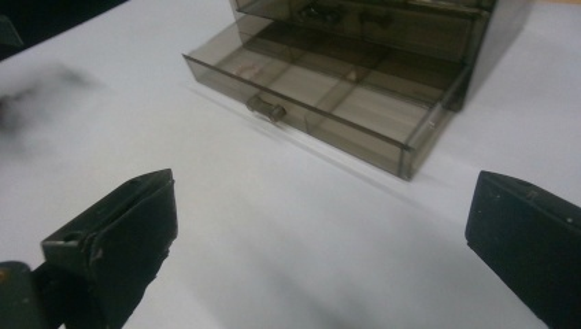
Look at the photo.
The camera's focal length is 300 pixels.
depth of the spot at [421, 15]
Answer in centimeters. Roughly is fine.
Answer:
About 18 centimeters.
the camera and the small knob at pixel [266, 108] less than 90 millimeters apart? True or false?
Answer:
false
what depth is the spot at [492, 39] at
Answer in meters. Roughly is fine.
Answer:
Somewhere near 0.18 meters.
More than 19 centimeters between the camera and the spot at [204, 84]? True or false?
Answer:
true
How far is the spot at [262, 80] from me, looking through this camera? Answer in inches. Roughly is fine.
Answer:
Depth: 11 inches.
